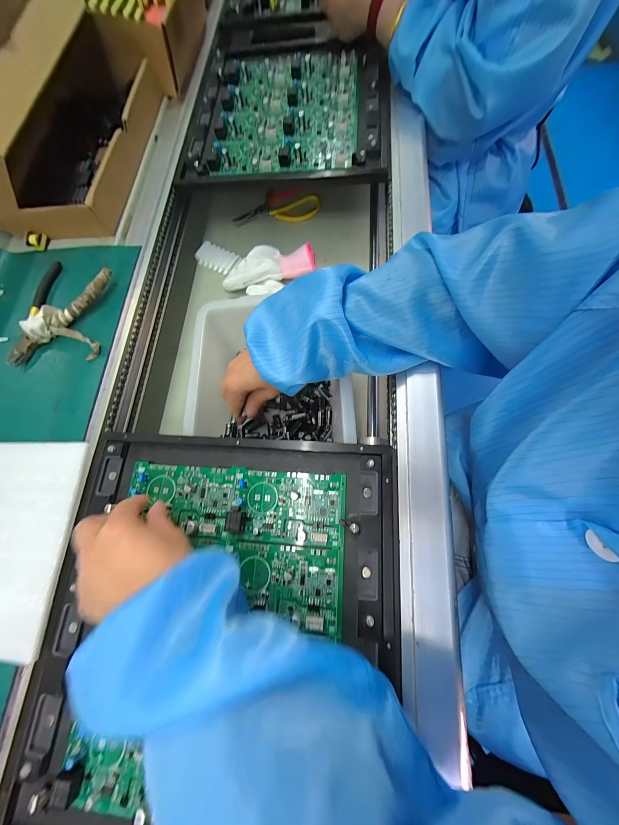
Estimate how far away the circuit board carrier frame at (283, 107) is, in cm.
48.1
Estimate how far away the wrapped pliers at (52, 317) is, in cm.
36.8
